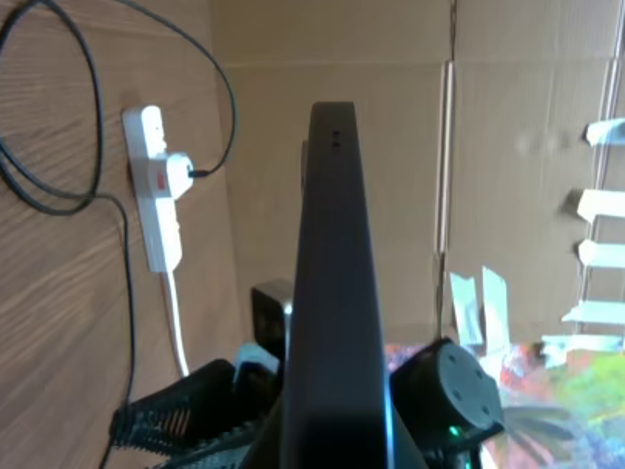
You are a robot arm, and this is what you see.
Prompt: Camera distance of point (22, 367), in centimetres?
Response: About 40.8 centimetres.

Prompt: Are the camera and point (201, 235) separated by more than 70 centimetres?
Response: yes

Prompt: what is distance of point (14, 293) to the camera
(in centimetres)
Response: Estimated at 40.1 centimetres.

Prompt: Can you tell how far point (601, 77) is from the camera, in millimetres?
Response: Roughly 879 millimetres from the viewpoint.

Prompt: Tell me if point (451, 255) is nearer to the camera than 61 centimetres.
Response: no

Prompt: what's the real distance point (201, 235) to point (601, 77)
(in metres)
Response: I'd say 0.769 metres.

